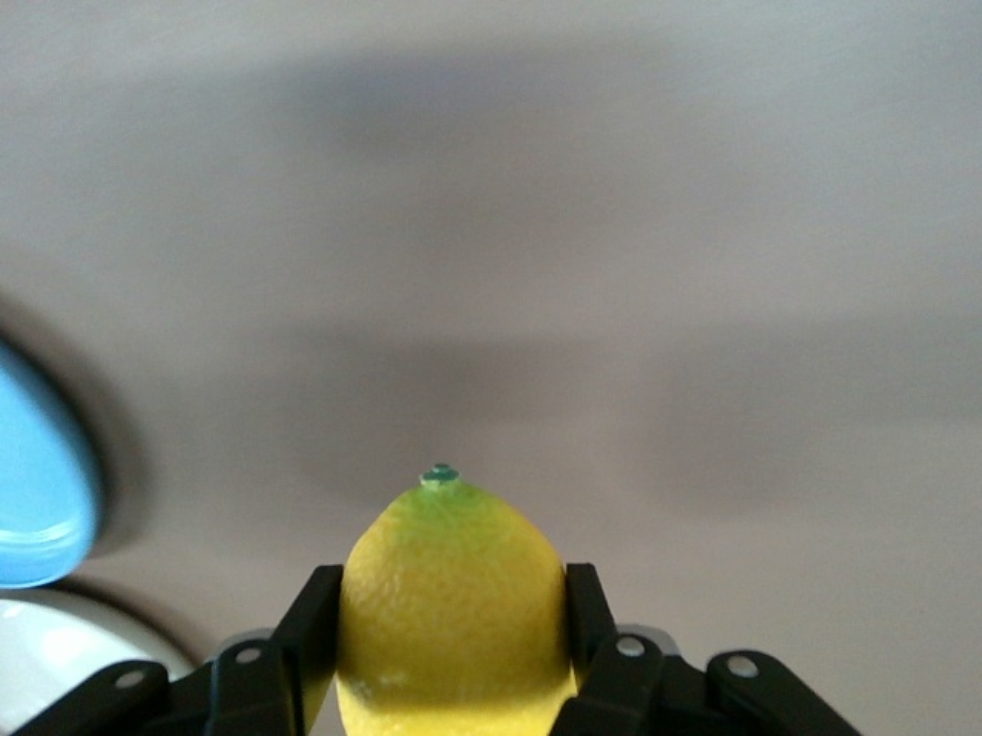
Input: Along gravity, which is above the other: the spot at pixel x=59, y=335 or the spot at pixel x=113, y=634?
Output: The spot at pixel x=113, y=634 is higher.
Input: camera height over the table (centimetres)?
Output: It's 22 cm up.
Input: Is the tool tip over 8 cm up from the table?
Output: yep
